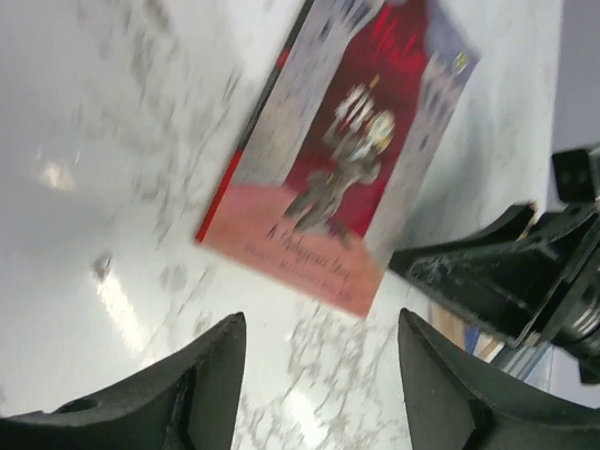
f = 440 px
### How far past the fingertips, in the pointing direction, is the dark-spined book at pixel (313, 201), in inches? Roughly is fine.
4 inches

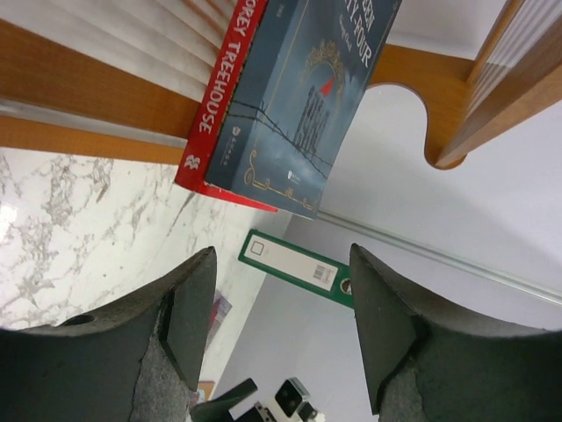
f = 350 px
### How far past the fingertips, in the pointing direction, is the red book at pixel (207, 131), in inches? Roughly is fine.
2 inches

